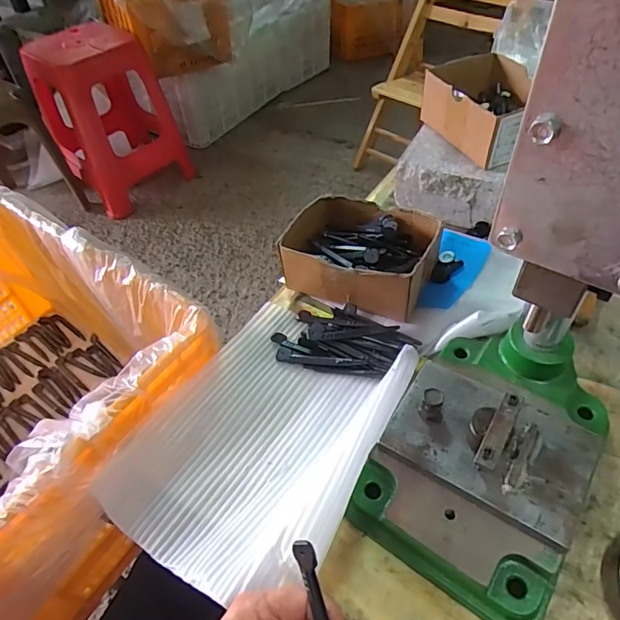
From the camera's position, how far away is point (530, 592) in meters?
0.329

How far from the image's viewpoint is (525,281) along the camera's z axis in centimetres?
24.8

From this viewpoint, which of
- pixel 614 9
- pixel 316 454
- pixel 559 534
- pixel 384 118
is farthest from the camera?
pixel 384 118

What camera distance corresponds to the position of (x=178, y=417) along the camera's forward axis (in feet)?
1.463

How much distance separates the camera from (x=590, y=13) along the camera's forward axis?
0.524 ft

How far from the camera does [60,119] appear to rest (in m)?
1.458

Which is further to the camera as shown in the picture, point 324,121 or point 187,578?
point 324,121

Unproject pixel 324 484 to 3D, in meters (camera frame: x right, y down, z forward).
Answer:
(0.012, 0.140, 0.374)

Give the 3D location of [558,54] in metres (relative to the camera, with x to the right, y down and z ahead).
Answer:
(0.092, -0.095, 0.173)

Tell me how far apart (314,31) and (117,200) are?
1.199 meters

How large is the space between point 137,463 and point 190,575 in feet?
0.368

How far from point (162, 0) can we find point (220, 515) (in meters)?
1.541

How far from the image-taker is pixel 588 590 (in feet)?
1.147

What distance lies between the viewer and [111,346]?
0.823m

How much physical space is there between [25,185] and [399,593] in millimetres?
1938

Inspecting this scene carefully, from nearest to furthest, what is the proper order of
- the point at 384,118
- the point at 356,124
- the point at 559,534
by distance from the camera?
the point at 559,534
the point at 384,118
the point at 356,124

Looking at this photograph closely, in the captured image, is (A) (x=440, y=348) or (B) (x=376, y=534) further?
(A) (x=440, y=348)

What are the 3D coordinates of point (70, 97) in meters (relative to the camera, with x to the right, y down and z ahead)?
(-0.672, -0.598, 1.308)

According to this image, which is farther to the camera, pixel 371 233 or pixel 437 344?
pixel 371 233

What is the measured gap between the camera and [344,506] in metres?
0.364

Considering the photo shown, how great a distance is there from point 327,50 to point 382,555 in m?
2.354

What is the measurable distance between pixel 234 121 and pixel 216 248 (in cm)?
70.8

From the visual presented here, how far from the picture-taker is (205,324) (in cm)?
50.5
